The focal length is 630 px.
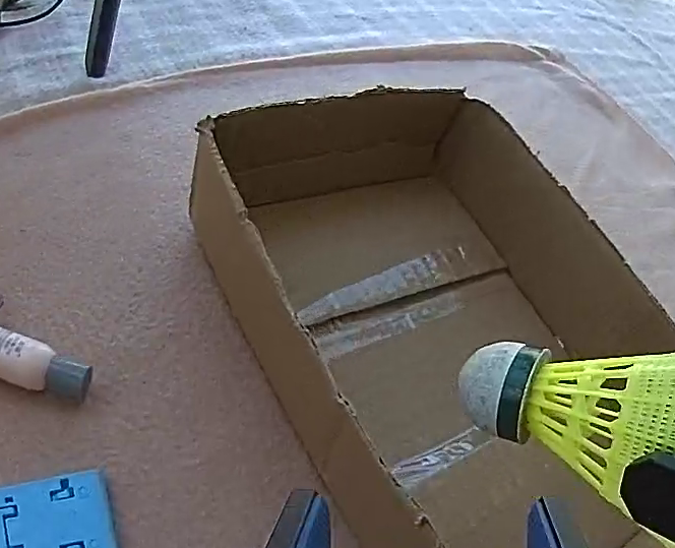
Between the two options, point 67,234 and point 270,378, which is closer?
point 270,378

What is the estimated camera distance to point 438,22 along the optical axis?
1.810 ft

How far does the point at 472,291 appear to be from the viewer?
0.331m

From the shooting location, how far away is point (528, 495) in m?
0.261

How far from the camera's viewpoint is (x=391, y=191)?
1.194ft

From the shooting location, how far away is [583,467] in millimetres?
133

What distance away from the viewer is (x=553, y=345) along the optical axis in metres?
0.322

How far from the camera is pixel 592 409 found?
0.436ft

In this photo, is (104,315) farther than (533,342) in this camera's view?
No

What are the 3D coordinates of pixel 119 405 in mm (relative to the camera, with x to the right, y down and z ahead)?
(-93, 52, 248)

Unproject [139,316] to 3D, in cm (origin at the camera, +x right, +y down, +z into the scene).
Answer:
(-9.1, 1.8, 27.8)

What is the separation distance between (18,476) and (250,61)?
0.316 meters

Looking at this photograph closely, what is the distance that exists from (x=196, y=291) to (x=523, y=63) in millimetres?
394

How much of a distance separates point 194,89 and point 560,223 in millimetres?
243

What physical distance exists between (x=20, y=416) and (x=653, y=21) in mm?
926

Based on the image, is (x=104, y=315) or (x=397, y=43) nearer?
(x=104, y=315)

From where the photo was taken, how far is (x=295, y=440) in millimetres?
257

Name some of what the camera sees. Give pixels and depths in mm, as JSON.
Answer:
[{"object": "shuttlecock", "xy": [628, 412], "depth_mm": 125}, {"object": "box", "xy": [263, 283], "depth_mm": 230}, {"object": "small pink bottle", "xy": [14, 359], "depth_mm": 230}, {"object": "blue phone stand", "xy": [23, 546], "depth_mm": 196}]
